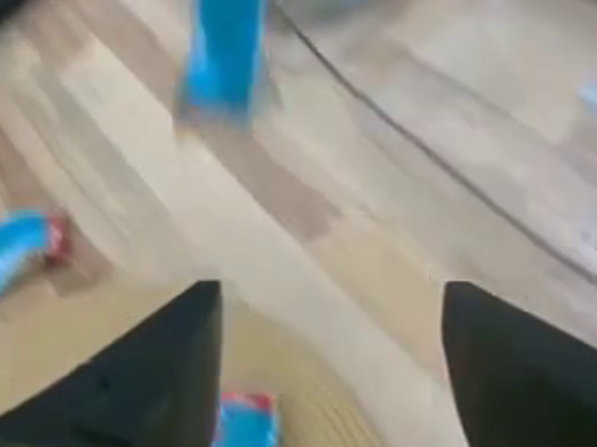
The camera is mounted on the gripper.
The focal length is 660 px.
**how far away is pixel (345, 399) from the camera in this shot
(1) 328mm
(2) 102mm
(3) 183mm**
(1)

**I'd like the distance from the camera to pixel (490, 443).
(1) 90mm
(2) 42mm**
(1)

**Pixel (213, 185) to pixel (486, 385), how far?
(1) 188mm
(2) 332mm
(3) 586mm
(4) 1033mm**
(2)

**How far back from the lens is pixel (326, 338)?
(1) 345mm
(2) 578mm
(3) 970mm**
(1)

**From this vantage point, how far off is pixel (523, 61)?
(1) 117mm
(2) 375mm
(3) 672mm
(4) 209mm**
(2)

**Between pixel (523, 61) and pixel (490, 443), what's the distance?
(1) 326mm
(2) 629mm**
(1)

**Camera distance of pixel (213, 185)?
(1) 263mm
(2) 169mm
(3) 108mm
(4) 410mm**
(4)

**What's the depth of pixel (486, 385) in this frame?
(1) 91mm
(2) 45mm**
(1)

